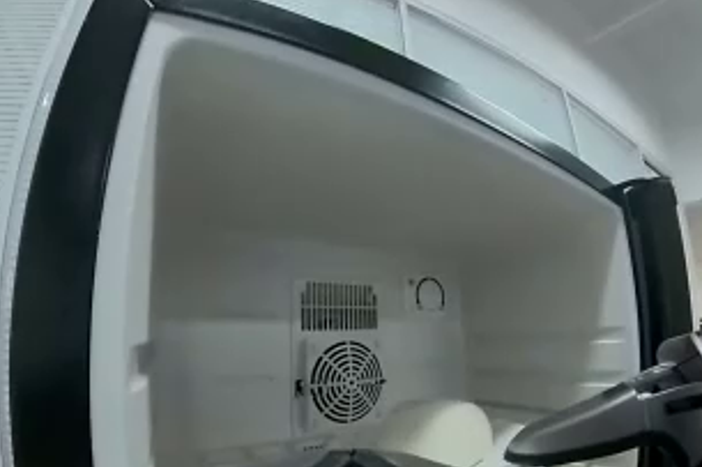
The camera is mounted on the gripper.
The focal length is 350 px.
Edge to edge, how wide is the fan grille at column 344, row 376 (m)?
0.080 meters

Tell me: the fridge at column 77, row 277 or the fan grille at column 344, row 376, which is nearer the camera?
The fridge

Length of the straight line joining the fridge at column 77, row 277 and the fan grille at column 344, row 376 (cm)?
27.4 centimeters

